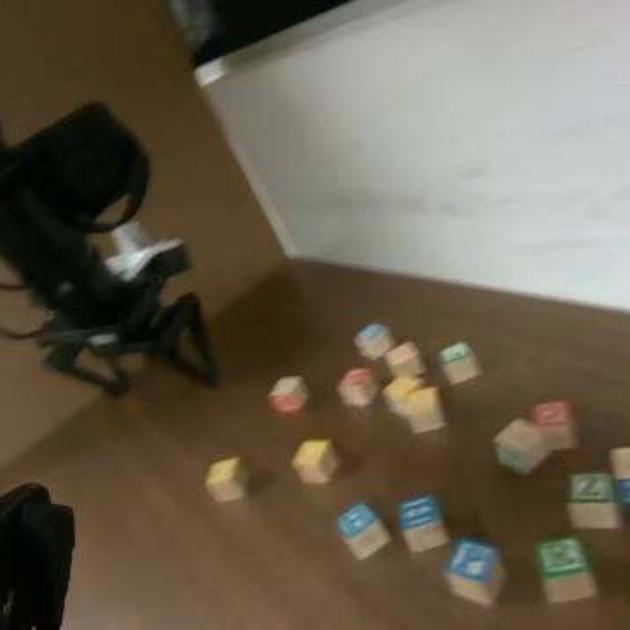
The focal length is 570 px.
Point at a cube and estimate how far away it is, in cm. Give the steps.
Location: (475, 571)
Endpoints: (448, 561), (503, 580)
Apparent span = √((503 − 448)² + (580 − 561)²) = 58 px
Physical span ≈ 4.2 cm
Depth = focal length × physical span ÷ apparent span = 570 × 4.2 ÷ 58 = 41.3 cm
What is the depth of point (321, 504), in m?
0.566
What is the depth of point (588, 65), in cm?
50.8
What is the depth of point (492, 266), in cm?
75.7
